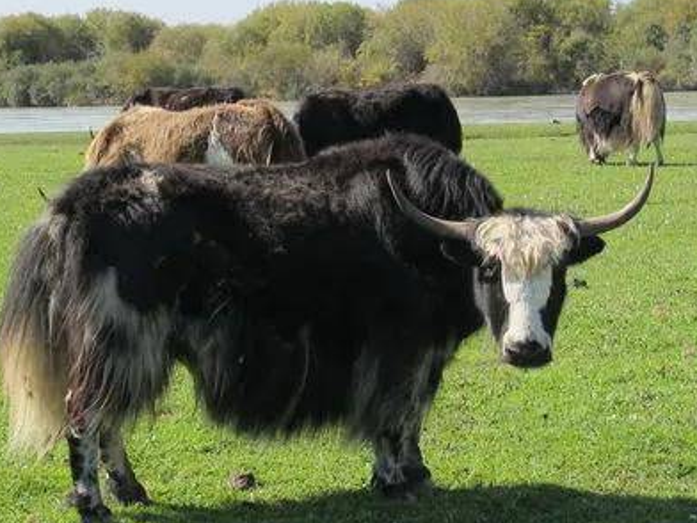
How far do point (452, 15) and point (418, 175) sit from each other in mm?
63897

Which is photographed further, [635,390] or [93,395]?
[635,390]

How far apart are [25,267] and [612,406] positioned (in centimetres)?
377

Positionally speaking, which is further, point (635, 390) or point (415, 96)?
point (415, 96)

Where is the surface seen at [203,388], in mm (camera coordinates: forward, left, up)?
(7298, 716, -629)

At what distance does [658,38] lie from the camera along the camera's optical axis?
70903mm

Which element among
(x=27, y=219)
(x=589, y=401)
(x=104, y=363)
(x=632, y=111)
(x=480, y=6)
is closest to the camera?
(x=104, y=363)

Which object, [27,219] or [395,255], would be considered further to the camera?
[27,219]

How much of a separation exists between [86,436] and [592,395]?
355 centimetres

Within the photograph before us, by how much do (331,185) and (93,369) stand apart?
150cm

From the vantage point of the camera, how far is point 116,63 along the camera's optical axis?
7388 centimetres

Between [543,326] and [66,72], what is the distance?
7162 centimetres

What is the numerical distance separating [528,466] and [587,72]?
6501 centimetres

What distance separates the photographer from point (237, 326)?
720 cm

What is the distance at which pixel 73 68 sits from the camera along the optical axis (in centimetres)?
7629

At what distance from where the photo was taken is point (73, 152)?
111 feet

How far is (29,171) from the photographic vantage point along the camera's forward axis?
27.3m

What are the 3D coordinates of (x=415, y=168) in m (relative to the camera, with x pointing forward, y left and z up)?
(7.46, -0.34, 0.48)

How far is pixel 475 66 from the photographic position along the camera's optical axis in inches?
2750

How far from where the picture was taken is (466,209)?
7350 mm

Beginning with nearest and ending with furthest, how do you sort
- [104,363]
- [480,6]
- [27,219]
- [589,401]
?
[104,363] < [589,401] < [27,219] < [480,6]

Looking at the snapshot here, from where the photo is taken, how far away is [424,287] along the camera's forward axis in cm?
725

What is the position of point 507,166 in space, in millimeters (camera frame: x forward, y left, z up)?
(25692, -2794, 1670)
